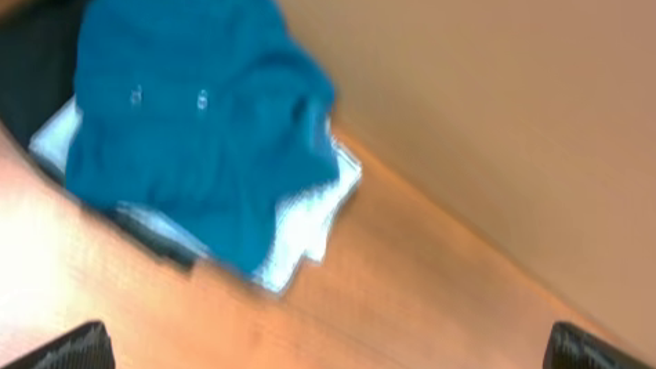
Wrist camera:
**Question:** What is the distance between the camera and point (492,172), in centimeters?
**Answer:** 52.5 centimeters.

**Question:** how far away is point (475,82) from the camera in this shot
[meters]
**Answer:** 0.429 meters.

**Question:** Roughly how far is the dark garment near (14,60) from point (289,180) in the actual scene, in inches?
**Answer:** 11.3 inches.

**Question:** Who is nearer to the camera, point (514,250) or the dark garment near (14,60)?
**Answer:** The dark garment near (14,60).

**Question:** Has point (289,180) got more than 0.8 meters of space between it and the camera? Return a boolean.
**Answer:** False

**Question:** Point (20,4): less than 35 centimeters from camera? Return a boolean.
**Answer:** False

